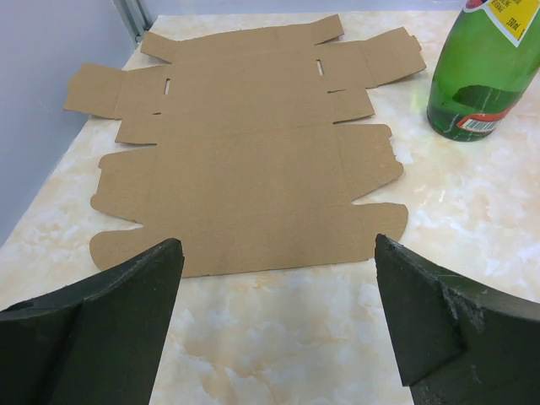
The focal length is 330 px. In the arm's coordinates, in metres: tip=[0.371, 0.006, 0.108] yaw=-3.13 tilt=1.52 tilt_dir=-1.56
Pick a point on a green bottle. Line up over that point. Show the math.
Green bottle: pixel (488, 63)
Where the gripper would land: (288, 313)
Offset right in the picture: about 0.147 m
Offset up in the picture: about 0.141 m
Picture right, in the arm's axes = (cos(yaw), sin(yaw)) = (cos(-3.13), sin(-3.13)) = (-1.000, -0.012)
Picture up, in the arm's axes = (-sin(yaw), cos(yaw)) = (0.012, -1.000)
Move = offset right * picture right + offset up * picture up = 0.147 * (-1.000, -0.012) + 0.141 * (0.012, -1.000) = (-0.145, -0.143) m
New position = tip + move = (0.371, 0.006) + (-0.145, -0.143) = (0.226, -0.137) m
Distance to move = sqrt((-0.145)^2 + (-0.143)^2) = 0.204 m
Lined up already (within 0.02 m)? 0.204 >= 0.02, so no
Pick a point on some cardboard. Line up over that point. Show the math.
Cardboard: pixel (251, 176)
Where the gripper would land: (288, 313)
Offset right in the picture: about -0.030 m
Offset up in the picture: about 0.120 m
Picture right, in the arm's axes = (cos(yaw), sin(yaw)) = (cos(-3.13), sin(-3.13)) = (-1.000, -0.012)
Picture up, in the arm's axes = (-sin(yaw), cos(yaw)) = (0.012, -1.000)
Move = offset right * picture right + offset up * picture up = -0.030 * (-1.000, -0.012) + 0.120 * (0.012, -1.000) = (0.031, -0.120) m
New position = tip + move = (0.371, 0.006) + (0.031, -0.120) = (0.402, -0.114) m
Distance to move = sqrt(0.031^2 + (-0.120)^2) = 0.124 m
Lined up already (within 0.02 m)? 0.124 >= 0.02, so no
